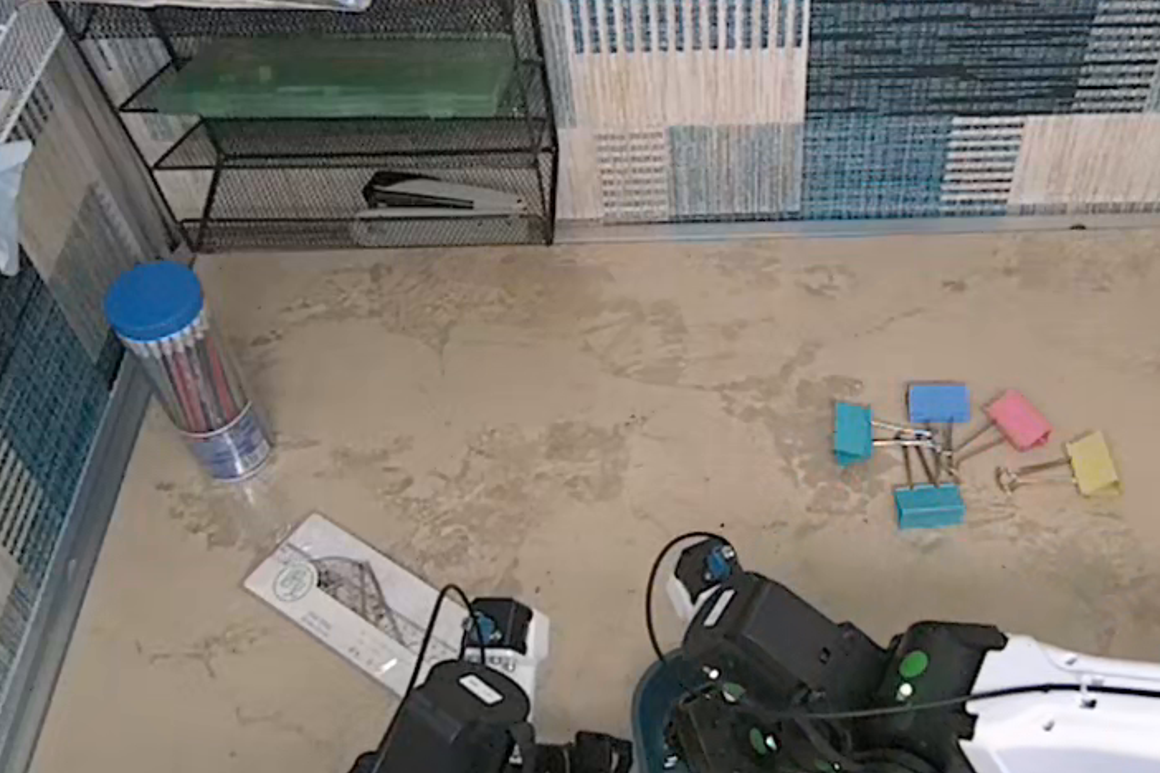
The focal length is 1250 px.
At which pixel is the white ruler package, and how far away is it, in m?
(375, 607), 0.975 m
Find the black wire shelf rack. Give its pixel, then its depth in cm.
(321, 61), 108.6 cm
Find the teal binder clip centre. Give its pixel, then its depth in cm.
(912, 509), 101.9 cm
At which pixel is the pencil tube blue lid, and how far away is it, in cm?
(156, 312), 90.8 cm
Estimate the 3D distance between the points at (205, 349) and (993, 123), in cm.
72.5
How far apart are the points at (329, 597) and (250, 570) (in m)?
0.072
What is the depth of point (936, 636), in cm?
62.6
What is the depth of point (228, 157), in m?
1.184
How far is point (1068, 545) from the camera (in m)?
1.007
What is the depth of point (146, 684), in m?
0.947
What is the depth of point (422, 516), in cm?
103.4
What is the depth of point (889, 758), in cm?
59.7
